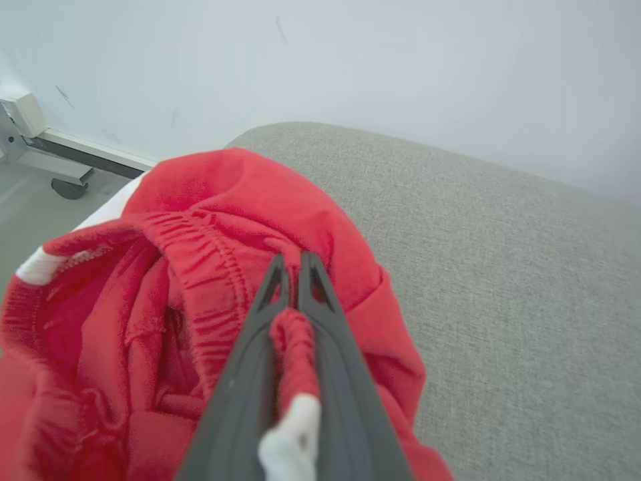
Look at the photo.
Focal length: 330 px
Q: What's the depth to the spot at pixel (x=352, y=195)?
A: 21.3 centimetres
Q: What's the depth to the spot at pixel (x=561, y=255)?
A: 19.7 centimetres
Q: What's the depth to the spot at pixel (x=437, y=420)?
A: 13.2 centimetres
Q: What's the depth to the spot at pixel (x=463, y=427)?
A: 13.1 centimetres
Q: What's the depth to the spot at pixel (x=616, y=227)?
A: 22.5 centimetres
